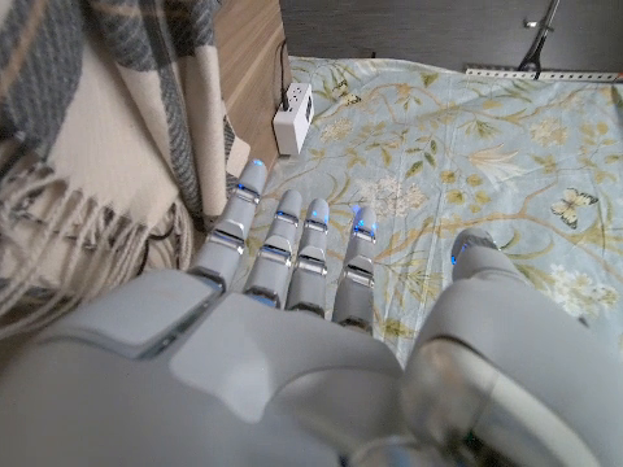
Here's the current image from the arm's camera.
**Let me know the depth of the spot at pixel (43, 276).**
It's about 18.4 cm away.

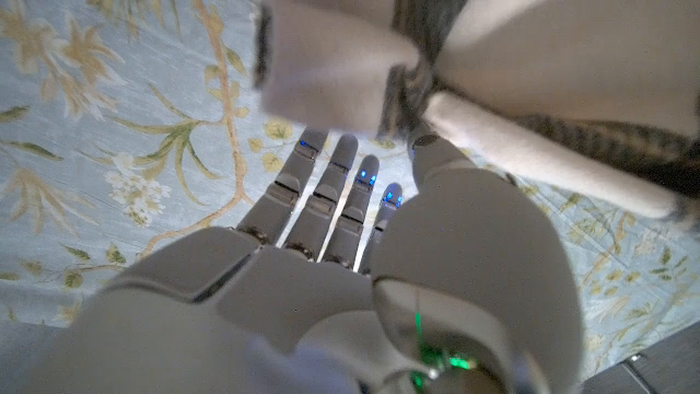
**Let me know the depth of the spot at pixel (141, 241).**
It's about 36.3 cm away.

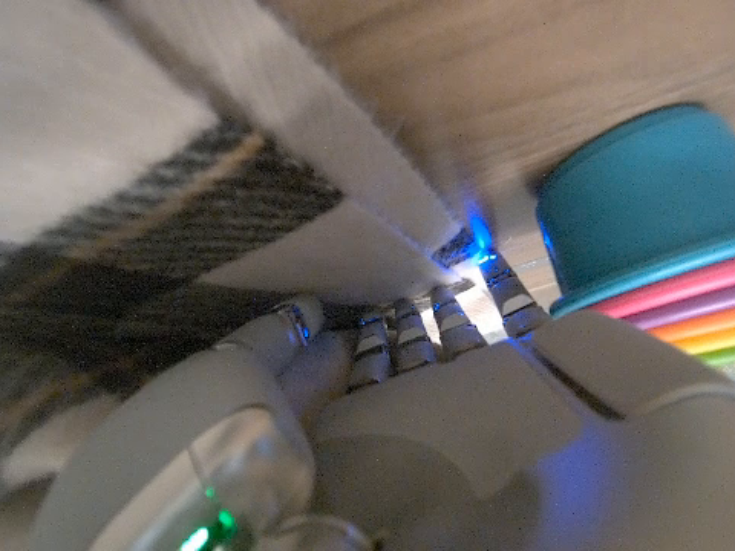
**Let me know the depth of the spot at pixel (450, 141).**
It's about 9.4 cm away.

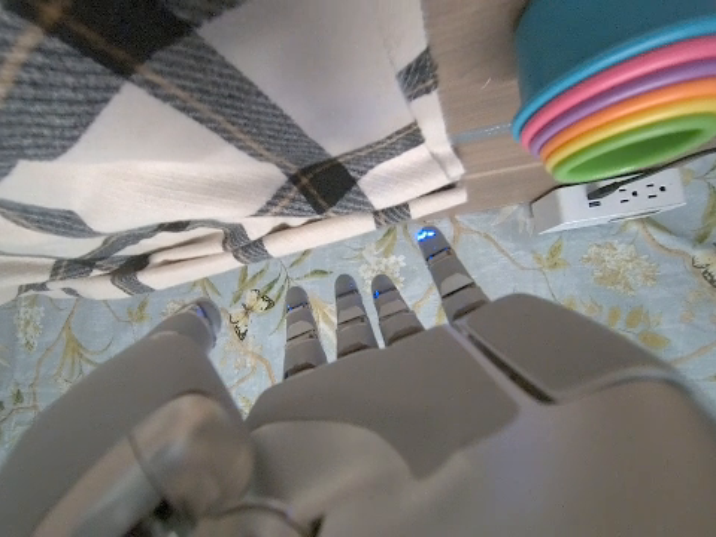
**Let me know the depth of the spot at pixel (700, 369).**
It's about 49.4 cm away.

